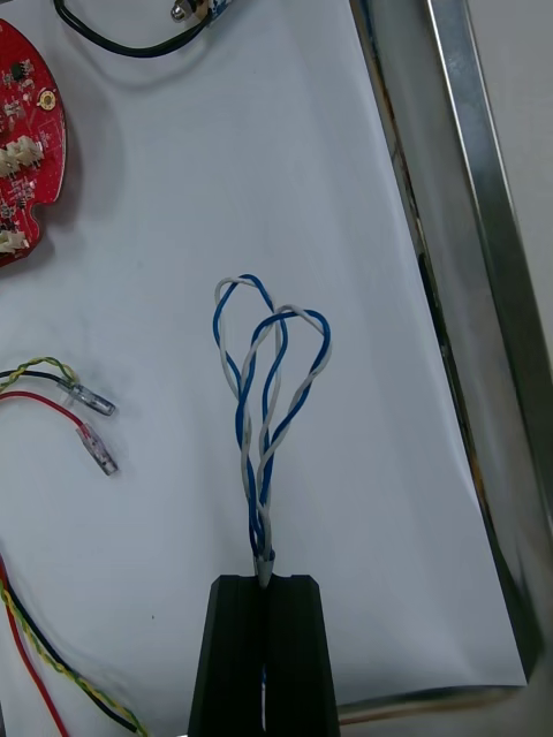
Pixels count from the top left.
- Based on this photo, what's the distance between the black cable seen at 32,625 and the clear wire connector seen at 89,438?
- About 8.6 cm
